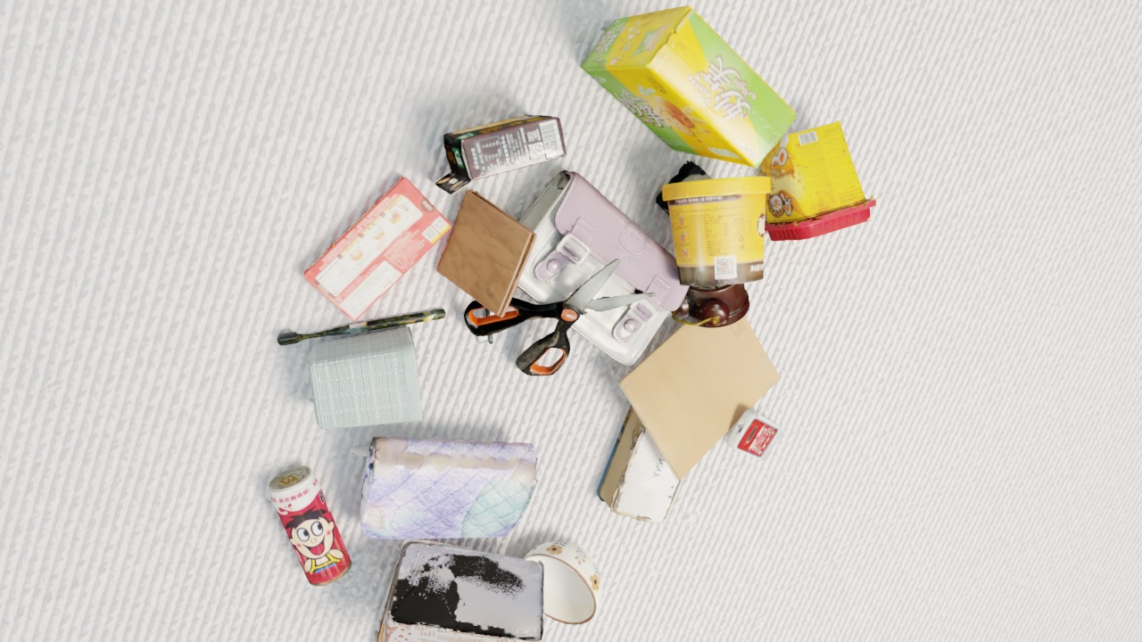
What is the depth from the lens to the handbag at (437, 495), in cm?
95.2
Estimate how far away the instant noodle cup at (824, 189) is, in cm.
99.1
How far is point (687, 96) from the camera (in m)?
0.817
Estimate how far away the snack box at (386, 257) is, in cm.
89.2
